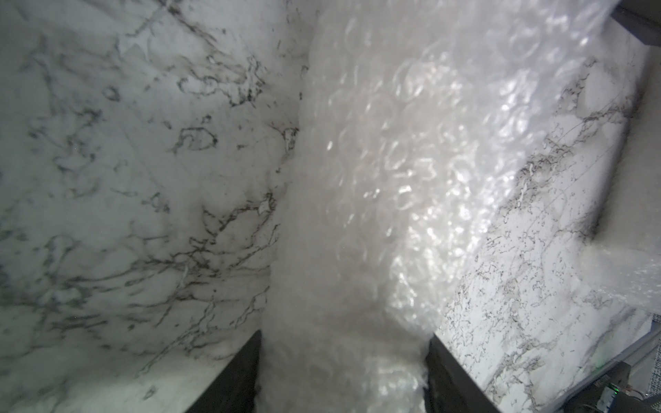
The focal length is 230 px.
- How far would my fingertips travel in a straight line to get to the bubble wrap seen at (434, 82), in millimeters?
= 92
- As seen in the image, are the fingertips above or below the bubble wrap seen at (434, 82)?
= below
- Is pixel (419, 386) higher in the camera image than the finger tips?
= no
